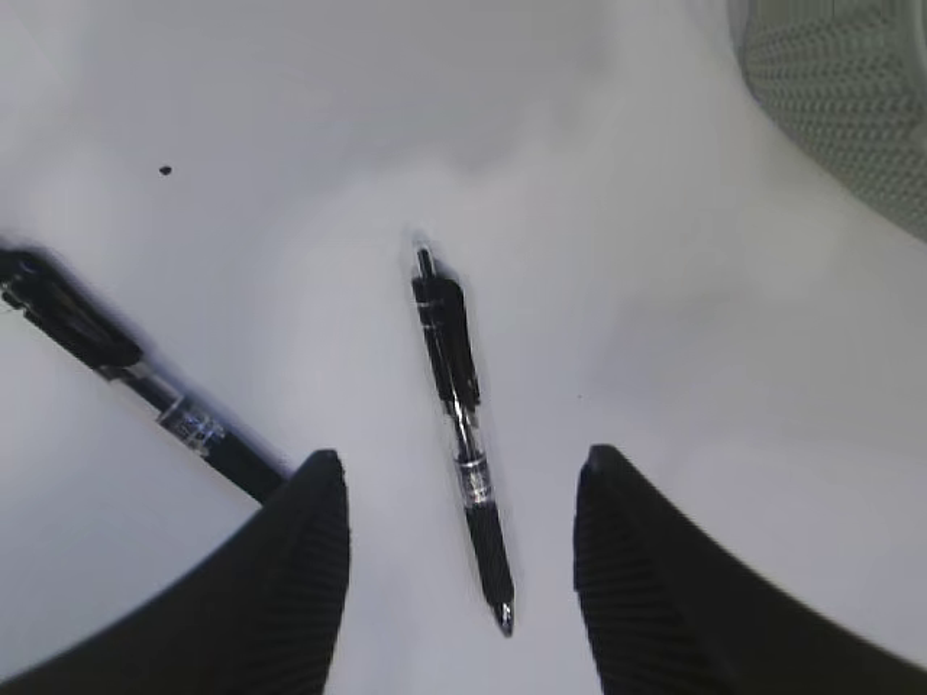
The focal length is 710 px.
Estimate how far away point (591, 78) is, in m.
0.240
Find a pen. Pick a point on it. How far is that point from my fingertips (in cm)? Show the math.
Where the fingertips would meet: pixel (459, 468), depth ≈ 12.1 cm
Pen: pixel (439, 296), depth ≈ 23.5 cm
Forward = object depth - fingertip depth = 23.5 - 12.1 = 11.4 cm
Right of the fingertips ≈ -0.8 cm
Down from the fingertips ≈ -3.3 cm
Total distance = √(forward² + right² + down²) = √(11.4² + (-0.8)² + (-3.3)²) = 11.9 cm
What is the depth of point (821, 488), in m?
0.291
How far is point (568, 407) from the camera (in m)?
0.261
